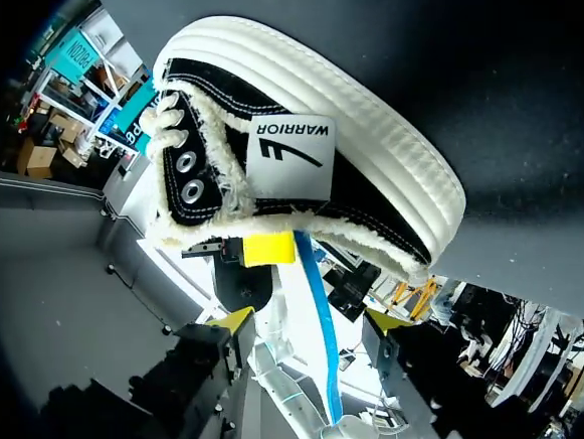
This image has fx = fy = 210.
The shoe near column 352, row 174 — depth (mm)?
Around 79 millimeters.
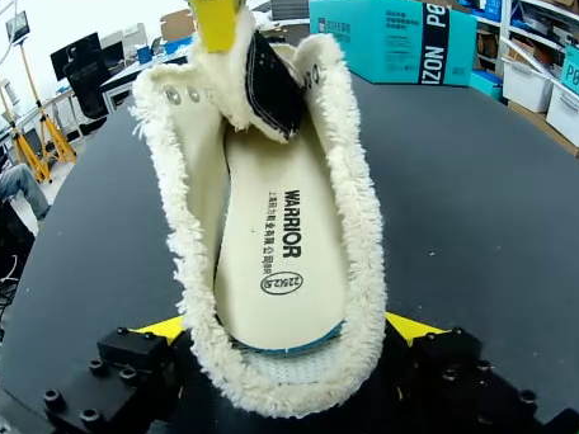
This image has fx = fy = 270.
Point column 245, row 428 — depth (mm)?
Around 83 millimeters.
